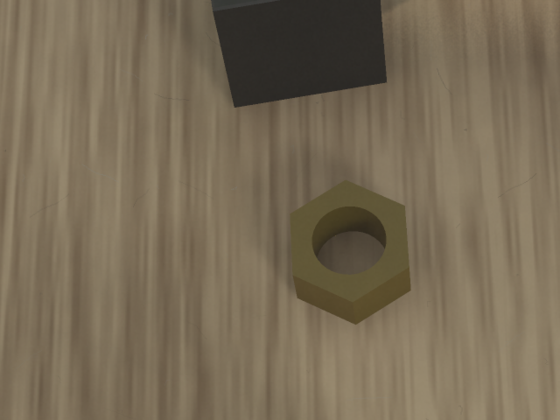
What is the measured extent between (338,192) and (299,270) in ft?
0.10

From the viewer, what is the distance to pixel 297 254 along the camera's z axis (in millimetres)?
695

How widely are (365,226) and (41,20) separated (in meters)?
0.15

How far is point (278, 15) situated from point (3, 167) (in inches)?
4.74

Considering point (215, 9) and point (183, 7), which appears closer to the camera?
point (215, 9)

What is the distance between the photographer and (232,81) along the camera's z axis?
72.4 centimetres

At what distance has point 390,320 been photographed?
2.310 ft

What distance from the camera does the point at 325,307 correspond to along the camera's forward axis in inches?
27.71

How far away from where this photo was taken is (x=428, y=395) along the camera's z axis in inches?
27.24

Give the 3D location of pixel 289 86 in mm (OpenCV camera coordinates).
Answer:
(3, -43, 733)

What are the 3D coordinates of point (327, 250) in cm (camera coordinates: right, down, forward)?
(1.6, 1.4, 71.7)

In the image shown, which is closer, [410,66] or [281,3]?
[281,3]

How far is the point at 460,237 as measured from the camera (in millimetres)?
715

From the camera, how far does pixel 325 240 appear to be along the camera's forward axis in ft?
2.35

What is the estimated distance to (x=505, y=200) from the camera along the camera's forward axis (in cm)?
71.9

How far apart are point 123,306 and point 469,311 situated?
0.12 meters

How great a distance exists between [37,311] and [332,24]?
0.460 feet

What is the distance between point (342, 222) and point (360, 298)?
35 millimetres

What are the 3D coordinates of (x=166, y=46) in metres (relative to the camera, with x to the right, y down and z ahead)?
(-0.041, -0.059, 0.755)

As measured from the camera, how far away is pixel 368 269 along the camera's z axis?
690 mm

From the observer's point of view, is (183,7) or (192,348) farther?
(183,7)
